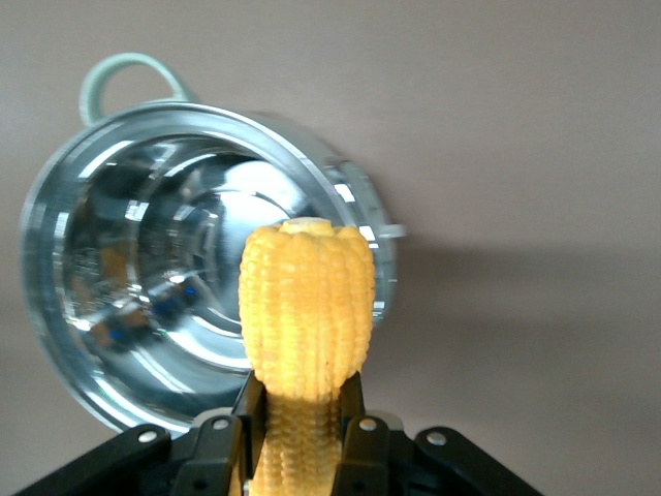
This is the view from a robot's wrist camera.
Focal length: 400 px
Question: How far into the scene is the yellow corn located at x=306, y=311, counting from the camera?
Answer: 5.5 inches

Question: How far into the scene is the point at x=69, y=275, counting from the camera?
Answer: 11.2 inches

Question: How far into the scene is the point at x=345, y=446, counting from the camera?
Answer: 4.2 inches

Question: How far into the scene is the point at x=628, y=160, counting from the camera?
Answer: 12.7 inches

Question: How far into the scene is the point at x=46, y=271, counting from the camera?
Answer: 10.8 inches

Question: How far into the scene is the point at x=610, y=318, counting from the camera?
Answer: 13.6 inches

